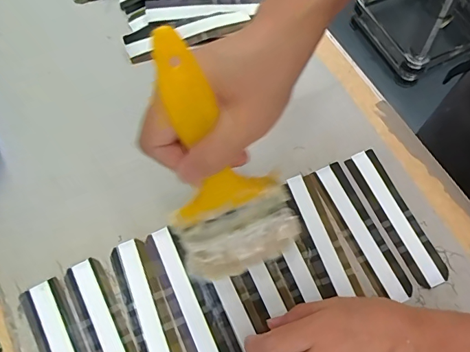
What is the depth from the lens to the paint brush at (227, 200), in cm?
26.5
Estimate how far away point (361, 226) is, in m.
0.383
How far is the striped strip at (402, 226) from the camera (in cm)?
39.4
